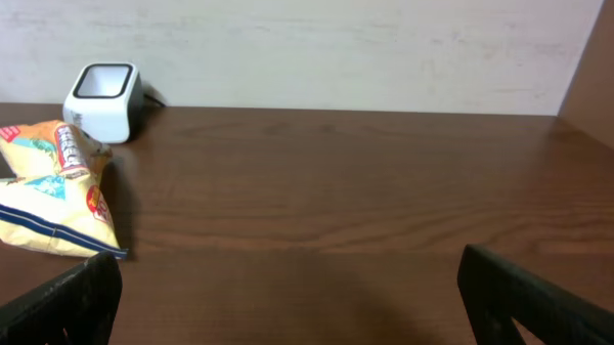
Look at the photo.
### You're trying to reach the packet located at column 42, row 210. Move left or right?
Left.

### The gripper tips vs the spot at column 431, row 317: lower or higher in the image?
Higher.

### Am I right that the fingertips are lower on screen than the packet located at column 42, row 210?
Yes.

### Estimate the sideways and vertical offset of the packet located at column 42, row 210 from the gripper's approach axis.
8.4 inches to the left, then 3.5 inches down.

